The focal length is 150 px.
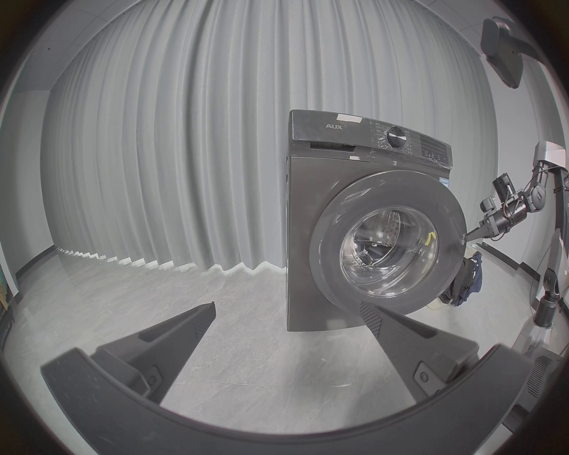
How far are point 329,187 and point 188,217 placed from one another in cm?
89.5

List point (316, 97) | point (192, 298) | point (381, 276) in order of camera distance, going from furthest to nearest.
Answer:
point (192, 298) > point (316, 97) > point (381, 276)

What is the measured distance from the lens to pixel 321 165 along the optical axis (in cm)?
37.5

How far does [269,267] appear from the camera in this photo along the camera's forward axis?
113.1 cm

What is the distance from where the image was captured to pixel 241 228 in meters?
1.00

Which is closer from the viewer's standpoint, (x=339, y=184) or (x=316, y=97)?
(x=339, y=184)

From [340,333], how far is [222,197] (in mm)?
990

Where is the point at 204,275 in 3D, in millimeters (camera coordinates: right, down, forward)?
(-572, 347, 1003)

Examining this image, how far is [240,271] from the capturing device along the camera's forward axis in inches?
42.51

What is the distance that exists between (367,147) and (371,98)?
0.74 metres

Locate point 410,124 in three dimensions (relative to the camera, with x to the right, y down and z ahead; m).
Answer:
(0.914, -0.746, 0.783)

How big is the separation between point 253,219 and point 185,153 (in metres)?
0.59

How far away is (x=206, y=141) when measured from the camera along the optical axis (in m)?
0.77

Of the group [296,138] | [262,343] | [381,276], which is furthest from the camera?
[262,343]

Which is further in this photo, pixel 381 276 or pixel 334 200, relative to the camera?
pixel 381 276

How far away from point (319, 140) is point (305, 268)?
372 millimetres

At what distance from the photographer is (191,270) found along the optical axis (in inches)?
41.17

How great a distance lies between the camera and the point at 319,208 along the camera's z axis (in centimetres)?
41.8

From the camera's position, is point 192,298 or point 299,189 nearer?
point 299,189

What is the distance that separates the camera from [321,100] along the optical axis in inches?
28.79

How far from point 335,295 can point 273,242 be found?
23.72 inches

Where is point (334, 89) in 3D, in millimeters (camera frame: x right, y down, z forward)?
(301, -819, 702)

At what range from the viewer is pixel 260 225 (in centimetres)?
101.0
